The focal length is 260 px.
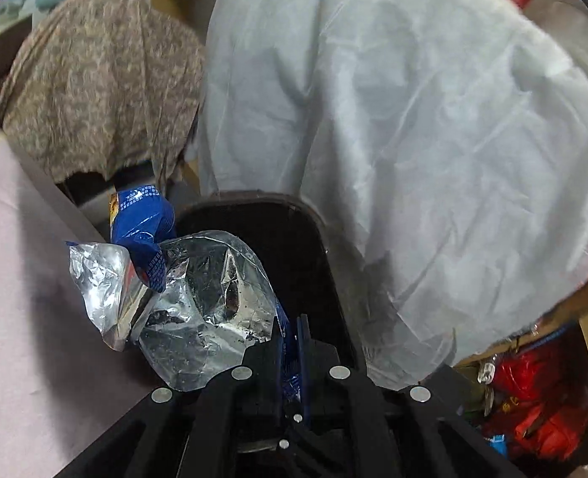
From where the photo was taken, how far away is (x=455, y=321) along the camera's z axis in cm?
25.7

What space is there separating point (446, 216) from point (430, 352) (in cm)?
19.5

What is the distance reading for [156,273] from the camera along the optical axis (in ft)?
0.360

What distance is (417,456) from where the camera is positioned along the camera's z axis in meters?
0.042

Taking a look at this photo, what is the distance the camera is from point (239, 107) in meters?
0.403

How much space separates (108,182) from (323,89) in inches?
31.62

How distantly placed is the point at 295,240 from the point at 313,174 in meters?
0.103

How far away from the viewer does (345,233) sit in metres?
0.351

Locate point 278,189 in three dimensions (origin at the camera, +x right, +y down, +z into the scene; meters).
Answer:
(-0.029, -0.093, 0.476)

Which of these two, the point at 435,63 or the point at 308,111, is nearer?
the point at 435,63

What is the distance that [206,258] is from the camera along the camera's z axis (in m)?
0.127

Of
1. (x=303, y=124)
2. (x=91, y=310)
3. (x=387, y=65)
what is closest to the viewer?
(x=91, y=310)

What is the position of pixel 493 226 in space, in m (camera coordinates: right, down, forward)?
(0.201, -0.017, 0.205)

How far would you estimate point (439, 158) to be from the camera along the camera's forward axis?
0.226m

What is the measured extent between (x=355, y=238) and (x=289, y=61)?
271 mm

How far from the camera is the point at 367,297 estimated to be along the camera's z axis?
37.1 centimetres

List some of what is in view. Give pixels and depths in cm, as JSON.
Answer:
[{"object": "foil wrapper", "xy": [205, 307], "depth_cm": 11.9}]

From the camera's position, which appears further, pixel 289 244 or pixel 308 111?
pixel 289 244
